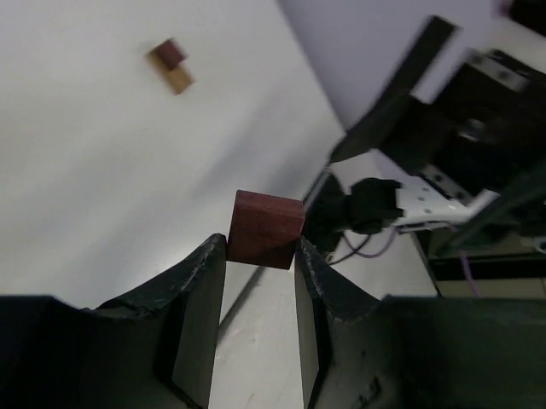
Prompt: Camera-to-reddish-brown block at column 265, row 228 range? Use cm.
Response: Looking through the camera, the reddish-brown block at column 265, row 228 is about 14.3 centimetres away.

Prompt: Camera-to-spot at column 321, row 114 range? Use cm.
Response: Looking through the camera, the spot at column 321, row 114 is about 73.7 centimetres away.

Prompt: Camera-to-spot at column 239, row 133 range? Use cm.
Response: Looking through the camera, the spot at column 239, row 133 is about 52.9 centimetres away.

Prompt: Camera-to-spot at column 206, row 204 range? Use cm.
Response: Looking through the camera, the spot at column 206, row 204 is about 45.4 centimetres away.

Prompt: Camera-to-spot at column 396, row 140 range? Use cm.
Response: Looking through the camera, the spot at column 396, row 140 is about 26.0 centimetres away.

